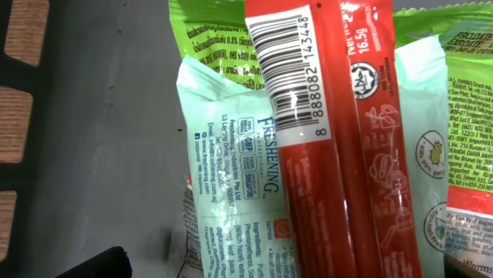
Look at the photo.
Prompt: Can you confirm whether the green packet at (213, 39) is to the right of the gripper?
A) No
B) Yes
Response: A

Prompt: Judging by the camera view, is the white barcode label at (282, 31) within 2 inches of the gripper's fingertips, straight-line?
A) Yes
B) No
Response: B

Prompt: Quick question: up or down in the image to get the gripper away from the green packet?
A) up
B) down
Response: B

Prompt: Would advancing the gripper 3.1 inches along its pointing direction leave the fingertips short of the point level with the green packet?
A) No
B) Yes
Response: A

